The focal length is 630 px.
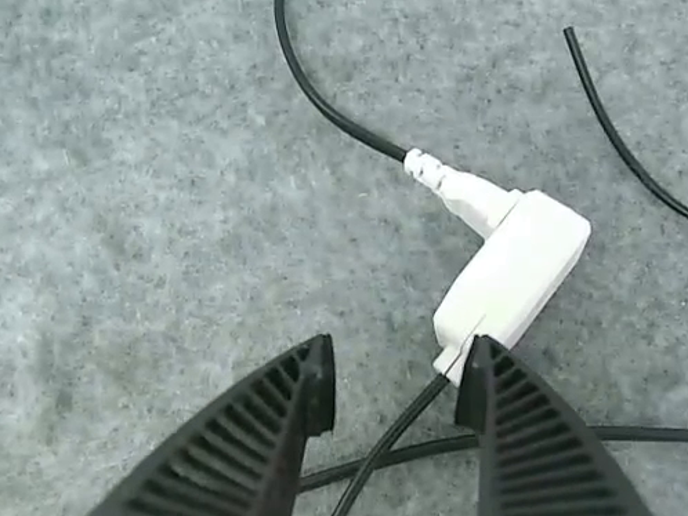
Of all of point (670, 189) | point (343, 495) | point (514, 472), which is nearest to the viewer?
point (514, 472)

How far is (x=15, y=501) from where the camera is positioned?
18.0 centimetres

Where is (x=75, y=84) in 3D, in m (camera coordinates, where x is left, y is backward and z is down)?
(0.091, -0.218, -0.059)

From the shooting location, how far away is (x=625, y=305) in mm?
187

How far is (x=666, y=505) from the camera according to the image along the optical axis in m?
0.169

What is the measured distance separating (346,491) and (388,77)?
13.2 cm

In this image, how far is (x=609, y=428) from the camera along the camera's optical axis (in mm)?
173

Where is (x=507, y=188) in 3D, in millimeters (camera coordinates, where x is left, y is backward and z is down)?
(-53, -200, -22)

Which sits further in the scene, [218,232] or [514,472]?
[218,232]

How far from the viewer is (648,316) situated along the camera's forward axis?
0.610 ft

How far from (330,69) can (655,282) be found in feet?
0.412

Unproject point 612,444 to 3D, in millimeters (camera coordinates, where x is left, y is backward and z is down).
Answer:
(-76, -175, 53)

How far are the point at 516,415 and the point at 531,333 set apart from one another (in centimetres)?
8.5

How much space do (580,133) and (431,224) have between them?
6.0 centimetres

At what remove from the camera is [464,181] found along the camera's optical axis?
0.179 m

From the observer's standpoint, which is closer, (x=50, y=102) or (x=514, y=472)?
(x=514, y=472)

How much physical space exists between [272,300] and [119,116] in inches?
3.28

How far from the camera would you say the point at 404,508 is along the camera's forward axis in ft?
0.565

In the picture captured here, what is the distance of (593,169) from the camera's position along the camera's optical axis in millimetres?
201

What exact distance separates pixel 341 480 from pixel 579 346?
79 mm

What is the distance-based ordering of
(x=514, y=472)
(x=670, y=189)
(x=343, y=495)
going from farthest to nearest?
(x=670, y=189) → (x=343, y=495) → (x=514, y=472)

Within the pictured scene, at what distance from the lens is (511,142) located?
0.670 feet
